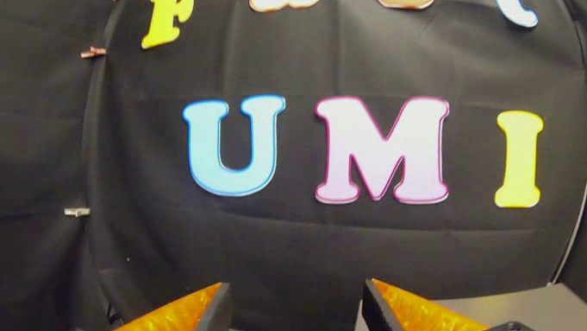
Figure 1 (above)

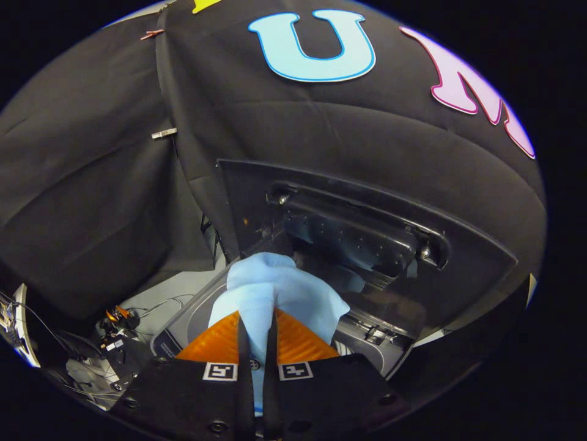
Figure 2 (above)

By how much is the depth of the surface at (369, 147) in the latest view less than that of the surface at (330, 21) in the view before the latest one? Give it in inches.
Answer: 11.7 inches
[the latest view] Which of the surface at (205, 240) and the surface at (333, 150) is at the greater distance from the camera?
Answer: The surface at (205, 240)
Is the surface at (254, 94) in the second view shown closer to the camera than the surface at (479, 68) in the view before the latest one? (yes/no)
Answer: Yes
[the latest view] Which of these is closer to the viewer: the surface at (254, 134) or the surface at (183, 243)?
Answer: The surface at (254, 134)
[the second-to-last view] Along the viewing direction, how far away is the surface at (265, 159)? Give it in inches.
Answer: 30.3 inches
